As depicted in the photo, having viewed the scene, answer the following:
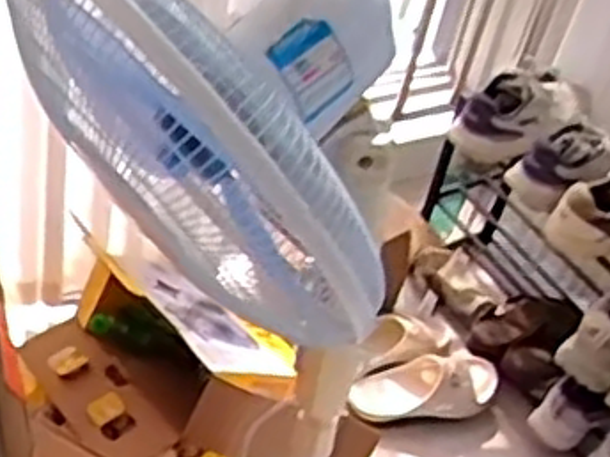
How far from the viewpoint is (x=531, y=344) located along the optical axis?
1.874 m

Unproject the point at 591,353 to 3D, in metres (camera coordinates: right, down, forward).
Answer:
(0.421, 0.187, 1.650)

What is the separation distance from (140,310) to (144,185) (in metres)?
0.525

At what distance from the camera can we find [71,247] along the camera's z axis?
1.860m

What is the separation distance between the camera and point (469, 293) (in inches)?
79.47

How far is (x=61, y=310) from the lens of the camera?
70.74 inches

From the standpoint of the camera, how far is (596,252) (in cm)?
166.1

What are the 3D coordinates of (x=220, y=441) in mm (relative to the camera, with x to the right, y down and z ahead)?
(-122, 311, 1551)

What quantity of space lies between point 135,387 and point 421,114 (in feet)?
2.836

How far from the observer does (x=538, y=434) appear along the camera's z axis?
1.799 m

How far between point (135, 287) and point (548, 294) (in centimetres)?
83.7

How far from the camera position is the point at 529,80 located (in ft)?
5.804

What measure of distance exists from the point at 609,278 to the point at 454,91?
624mm

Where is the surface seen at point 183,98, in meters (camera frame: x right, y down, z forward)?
(-0.079, -0.084, 0.697)

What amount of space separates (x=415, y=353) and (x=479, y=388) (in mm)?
118

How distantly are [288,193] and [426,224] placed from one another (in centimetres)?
128.4

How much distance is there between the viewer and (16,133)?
156.6 cm

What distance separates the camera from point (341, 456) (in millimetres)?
1547
